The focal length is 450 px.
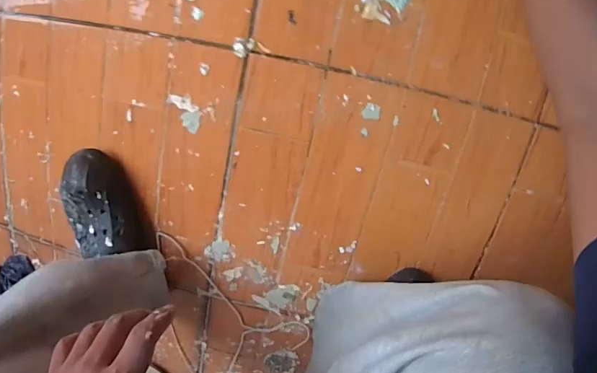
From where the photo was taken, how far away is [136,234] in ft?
2.04

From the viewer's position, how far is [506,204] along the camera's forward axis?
1.982ft

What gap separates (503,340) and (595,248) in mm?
84

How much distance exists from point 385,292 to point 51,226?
56.1 centimetres

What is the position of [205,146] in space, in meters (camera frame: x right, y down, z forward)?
(-0.127, -0.053, 0.598)

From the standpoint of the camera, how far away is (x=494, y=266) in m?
0.65

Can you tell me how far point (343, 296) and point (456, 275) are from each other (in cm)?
19.1

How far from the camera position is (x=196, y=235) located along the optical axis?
661 mm

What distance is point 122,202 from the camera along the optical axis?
0.60 metres

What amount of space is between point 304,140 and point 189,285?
0.32 m

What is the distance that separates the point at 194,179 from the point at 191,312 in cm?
25.5

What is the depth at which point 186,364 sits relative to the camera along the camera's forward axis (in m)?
0.79

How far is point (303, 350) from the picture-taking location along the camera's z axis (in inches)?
29.37

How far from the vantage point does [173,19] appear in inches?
20.64

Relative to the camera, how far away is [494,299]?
0.967 ft

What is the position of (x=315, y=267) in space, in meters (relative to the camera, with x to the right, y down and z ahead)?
(0.027, 0.122, 0.667)

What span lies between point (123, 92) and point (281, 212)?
0.28 meters

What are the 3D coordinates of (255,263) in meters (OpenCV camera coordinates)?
(-0.064, 0.118, 0.673)
